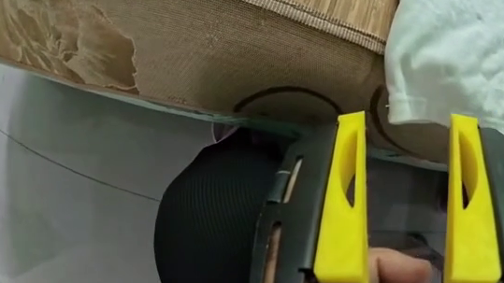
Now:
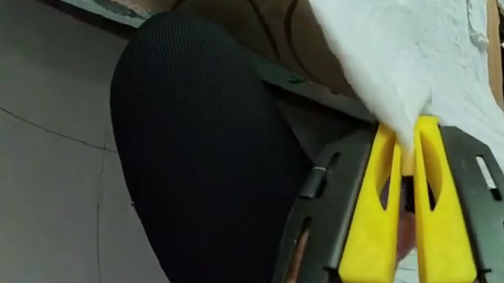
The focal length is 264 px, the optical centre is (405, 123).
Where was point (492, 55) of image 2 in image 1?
out of view
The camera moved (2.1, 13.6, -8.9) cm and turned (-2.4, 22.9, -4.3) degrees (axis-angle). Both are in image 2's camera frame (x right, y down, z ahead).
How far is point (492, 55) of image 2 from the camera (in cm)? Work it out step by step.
Match in image 1: out of view, so can't triangulate
Estimated depth: about 121.8 cm
